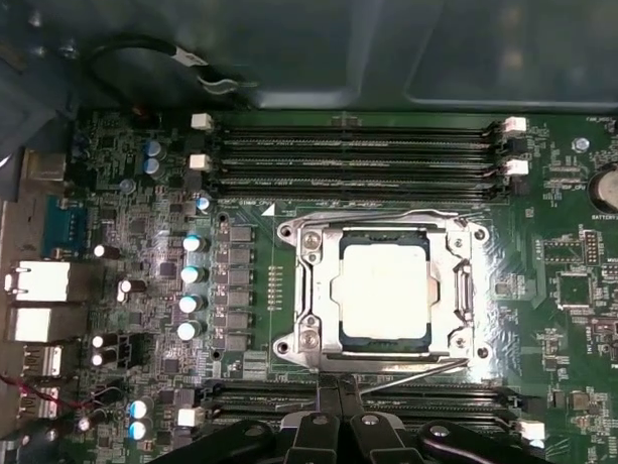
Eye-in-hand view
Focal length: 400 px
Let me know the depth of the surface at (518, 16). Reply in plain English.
Roughly 13.4 cm.

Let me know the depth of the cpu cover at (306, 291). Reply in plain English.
Roughly 18.8 cm.

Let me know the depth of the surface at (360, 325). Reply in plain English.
Roughly 18.2 cm.

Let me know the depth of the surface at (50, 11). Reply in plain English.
Roughly 13.7 cm.

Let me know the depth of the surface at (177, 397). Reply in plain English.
Roughly 17.3 cm.

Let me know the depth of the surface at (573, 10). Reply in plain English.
Roughly 13.0 cm.

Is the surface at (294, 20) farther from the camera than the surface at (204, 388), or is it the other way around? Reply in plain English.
The surface at (204, 388) is the more distant one.

